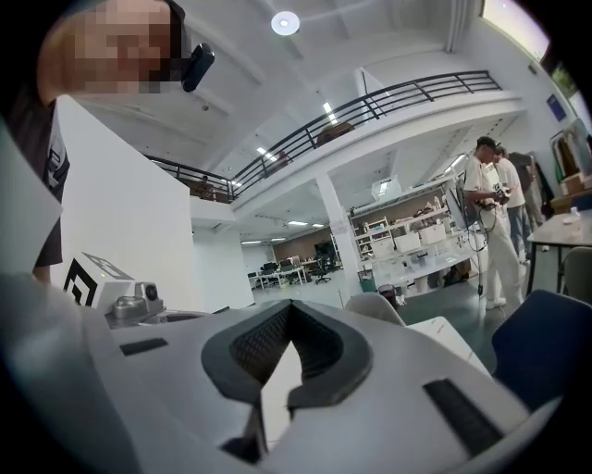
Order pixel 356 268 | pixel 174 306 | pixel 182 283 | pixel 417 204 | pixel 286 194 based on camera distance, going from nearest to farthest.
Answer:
pixel 174 306, pixel 182 283, pixel 356 268, pixel 286 194, pixel 417 204

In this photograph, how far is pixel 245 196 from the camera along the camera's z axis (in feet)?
9.991

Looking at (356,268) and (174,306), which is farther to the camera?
(356,268)

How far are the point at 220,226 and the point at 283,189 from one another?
7.916ft

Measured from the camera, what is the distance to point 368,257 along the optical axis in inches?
82.55

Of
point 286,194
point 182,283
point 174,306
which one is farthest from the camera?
point 286,194

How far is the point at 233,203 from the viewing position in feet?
10.758

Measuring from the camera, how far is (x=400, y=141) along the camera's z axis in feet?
5.272

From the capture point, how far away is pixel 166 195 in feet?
3.076

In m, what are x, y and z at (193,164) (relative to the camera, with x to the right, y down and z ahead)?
(-3.944, -2.716, 4.401)

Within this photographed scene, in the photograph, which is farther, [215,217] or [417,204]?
[417,204]

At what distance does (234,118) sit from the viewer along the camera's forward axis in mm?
3233

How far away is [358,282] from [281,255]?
5.426 m

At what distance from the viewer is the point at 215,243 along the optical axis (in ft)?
13.202

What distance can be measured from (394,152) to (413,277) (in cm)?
222.4

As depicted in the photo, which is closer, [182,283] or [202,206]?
[182,283]

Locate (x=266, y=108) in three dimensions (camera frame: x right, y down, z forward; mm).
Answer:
(-786, -3471, 3062)

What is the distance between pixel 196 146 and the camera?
12.323ft

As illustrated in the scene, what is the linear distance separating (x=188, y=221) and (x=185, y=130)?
14.433ft

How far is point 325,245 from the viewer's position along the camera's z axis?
20.143ft

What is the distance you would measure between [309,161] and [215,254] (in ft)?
12.004

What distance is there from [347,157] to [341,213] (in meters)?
0.920

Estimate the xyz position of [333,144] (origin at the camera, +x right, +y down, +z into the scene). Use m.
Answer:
(0.628, -1.469, 2.031)
